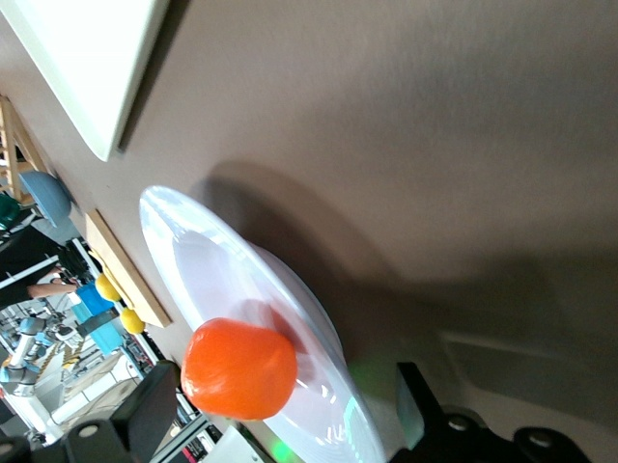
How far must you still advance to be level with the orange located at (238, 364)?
About 32 millimetres
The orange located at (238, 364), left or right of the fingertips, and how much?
Left by 27 millimetres
